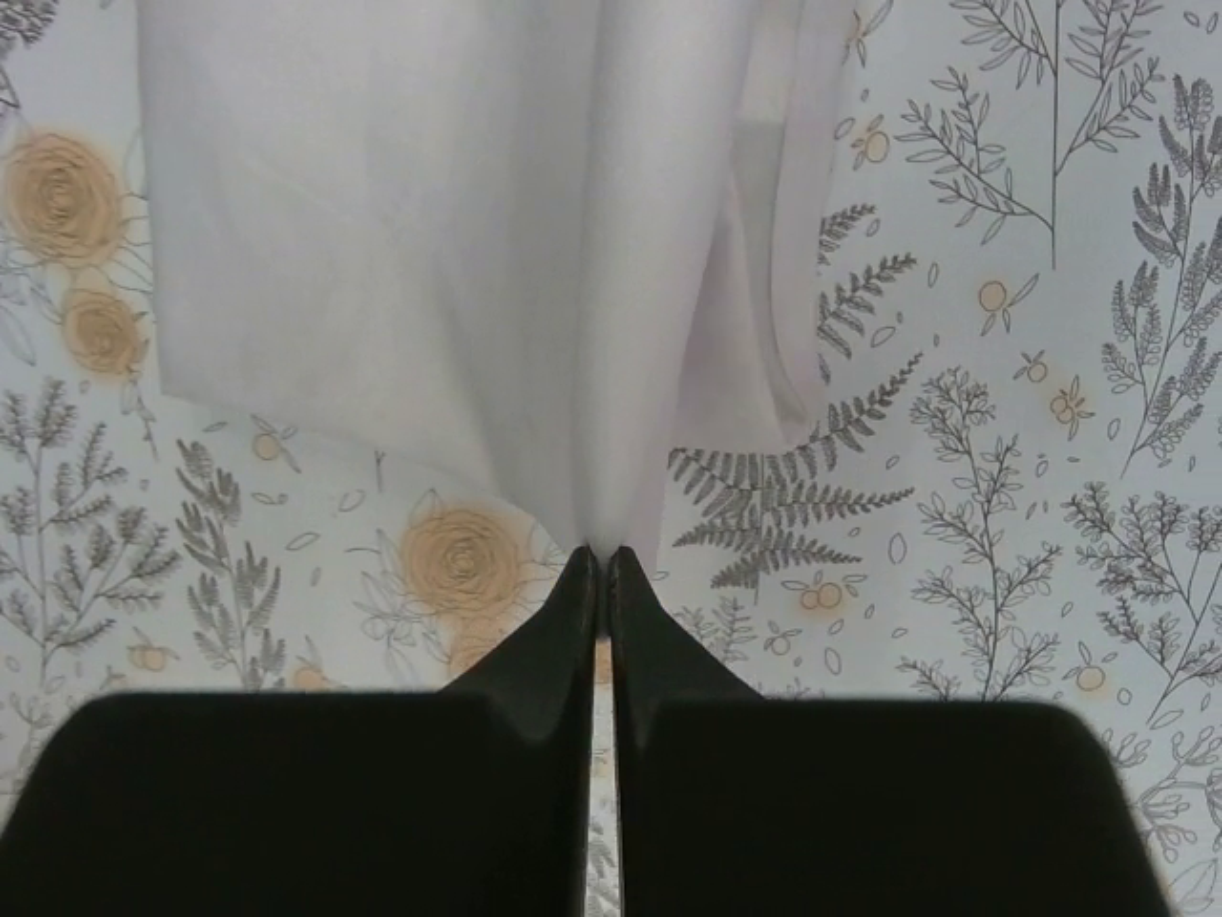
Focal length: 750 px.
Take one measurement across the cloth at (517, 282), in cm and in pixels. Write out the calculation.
Physical size ≈ 18.4 cm
Endpoints: (157, 282), (812, 282)
Size in the image = 812 - 157 = 655 px
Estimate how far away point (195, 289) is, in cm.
20.2
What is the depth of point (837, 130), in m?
0.212
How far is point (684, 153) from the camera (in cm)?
16.4
